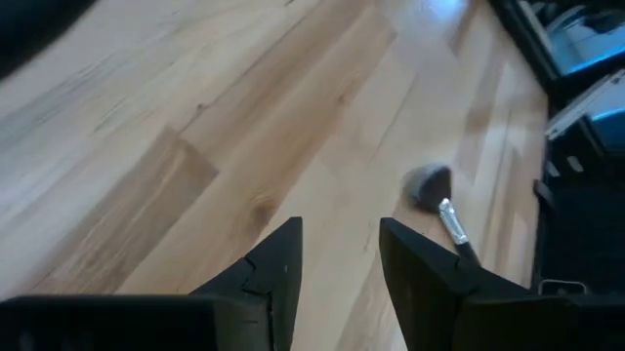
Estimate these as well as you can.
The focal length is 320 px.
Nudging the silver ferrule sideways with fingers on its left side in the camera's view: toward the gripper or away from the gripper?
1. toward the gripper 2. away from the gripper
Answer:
2
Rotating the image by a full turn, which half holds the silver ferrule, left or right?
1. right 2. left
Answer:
1
